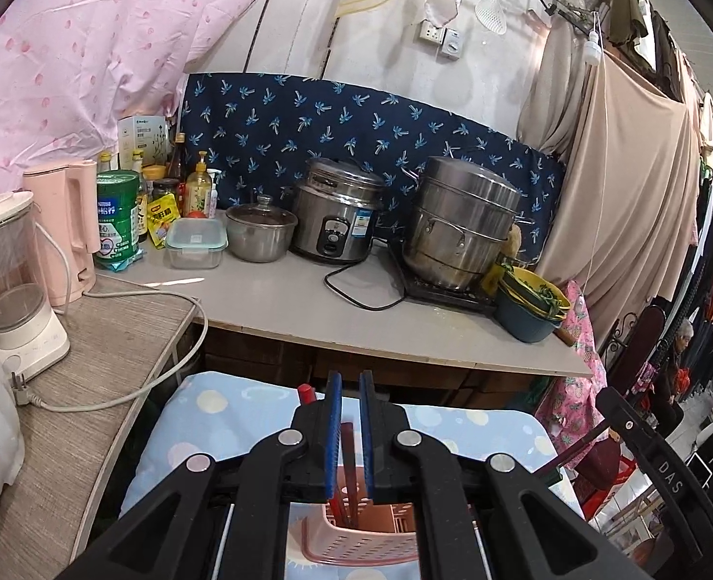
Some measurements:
[INFO] the blue spotted cloth at (x=212, y=423) / the small lidded pot at (x=259, y=229) distance: 46.2 centimetres.
[INFO] the pink basket at (x=359, y=540) range from camera: 17.7 centimetres.
[INFO] farther one between point (x=157, y=336) and the steel steamer pot at (x=460, y=227): The steel steamer pot at (x=460, y=227).
[INFO] distance from camera to point (x=554, y=85): 78.5 centimetres.
[INFO] camera range to the blue spotted cloth at (x=212, y=423): 35.2 centimetres.
[INFO] depth at the rice cooker at (x=336, y=217): 73.8 centimetres.
[INFO] the counter at (x=299, y=316) distance to camera: 57.5 centimetres.
[INFO] viewer distance to the small lidded pot at (x=259, y=229): 67.7 centimetres.
